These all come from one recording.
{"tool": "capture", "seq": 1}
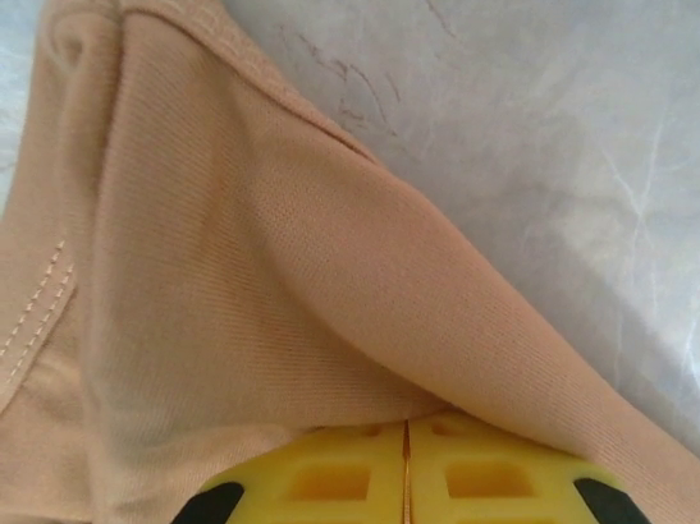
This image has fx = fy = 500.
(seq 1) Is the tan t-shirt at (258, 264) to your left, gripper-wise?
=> yes
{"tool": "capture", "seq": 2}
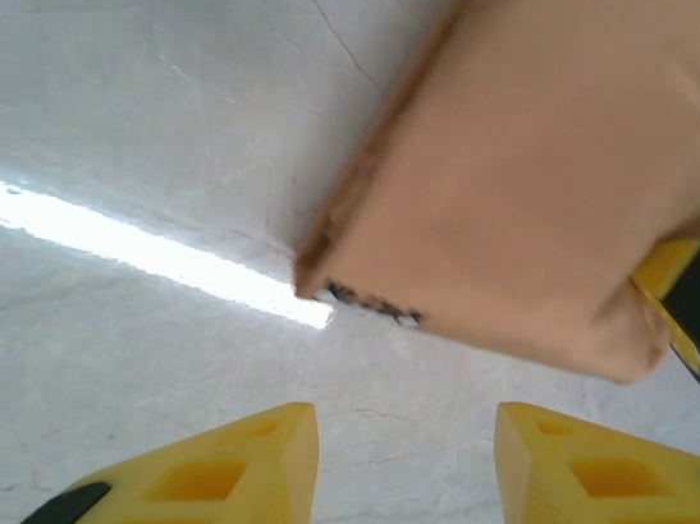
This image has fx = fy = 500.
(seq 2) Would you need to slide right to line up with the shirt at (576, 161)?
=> yes
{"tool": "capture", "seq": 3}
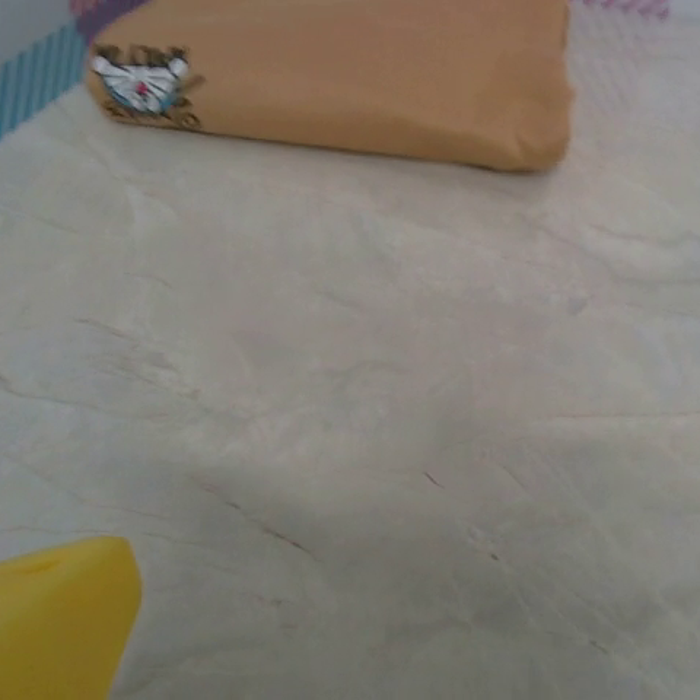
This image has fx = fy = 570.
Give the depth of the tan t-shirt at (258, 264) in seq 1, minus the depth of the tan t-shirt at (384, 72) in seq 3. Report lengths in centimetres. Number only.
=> -16.9
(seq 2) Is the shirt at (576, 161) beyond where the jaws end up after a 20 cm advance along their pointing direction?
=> no
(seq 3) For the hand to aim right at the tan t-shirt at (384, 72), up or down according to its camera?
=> up
